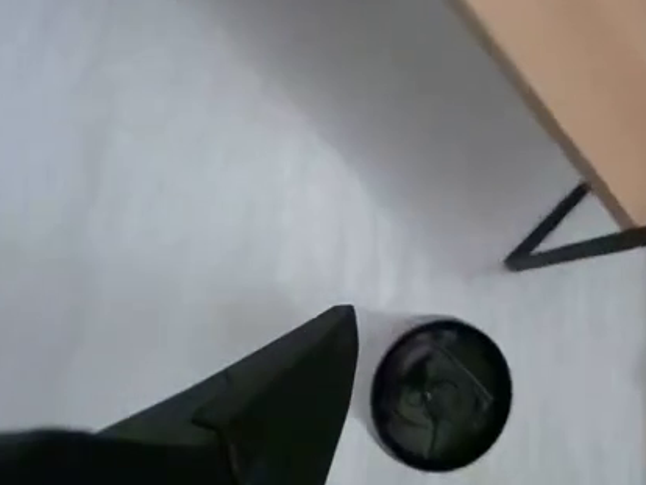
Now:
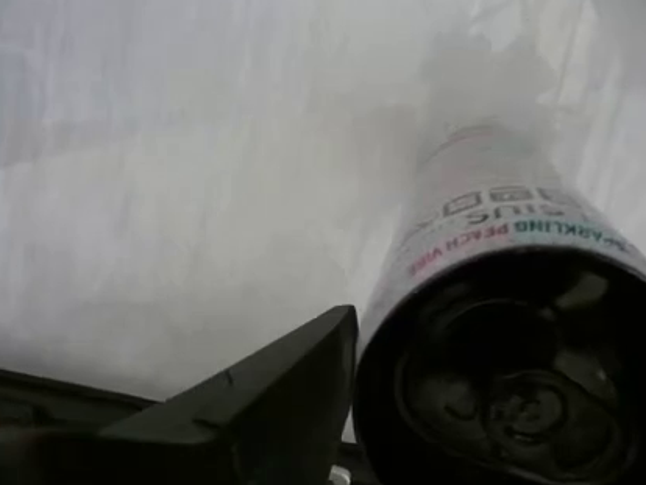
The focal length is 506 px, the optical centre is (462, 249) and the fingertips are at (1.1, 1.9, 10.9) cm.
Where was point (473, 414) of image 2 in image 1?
[420, 403]
